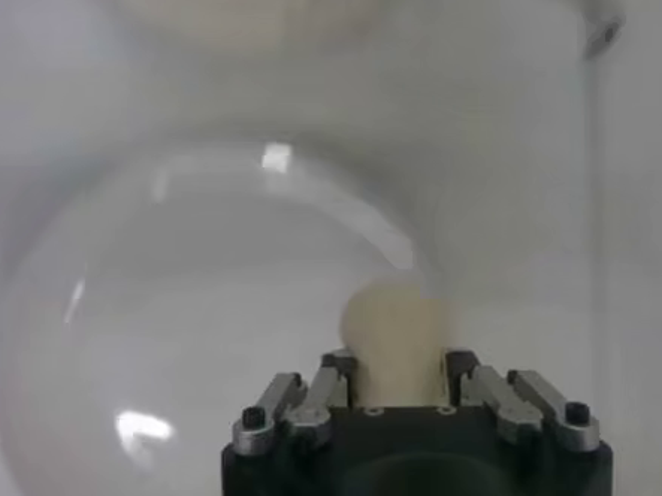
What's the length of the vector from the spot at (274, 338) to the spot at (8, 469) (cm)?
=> roughly 19.9 cm
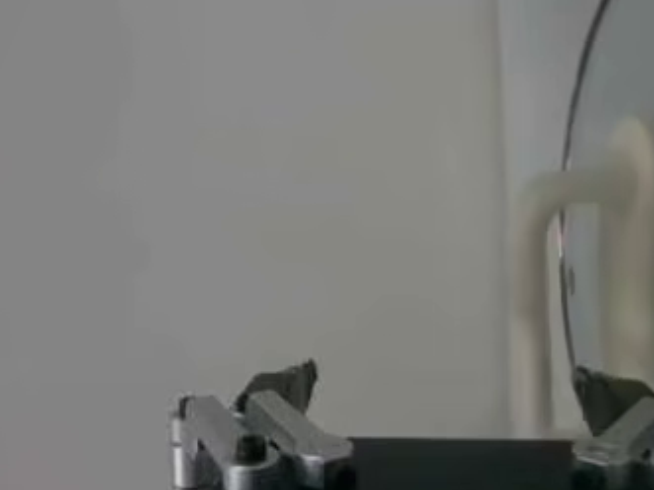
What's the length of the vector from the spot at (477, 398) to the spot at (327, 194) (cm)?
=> roughly 21.0 cm
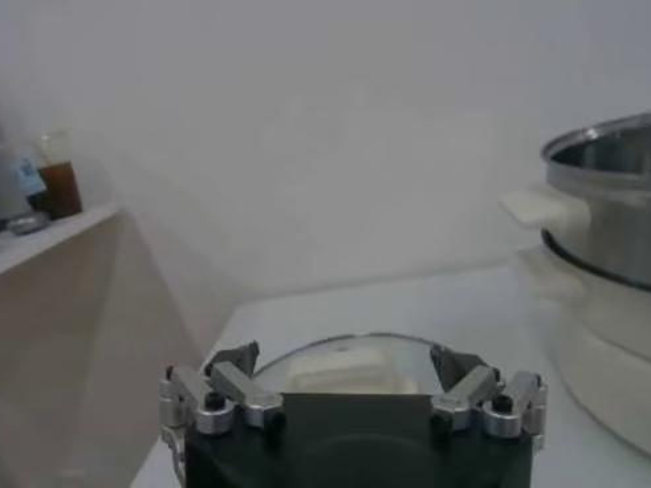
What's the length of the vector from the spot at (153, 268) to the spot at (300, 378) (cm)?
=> roughly 44.1 cm
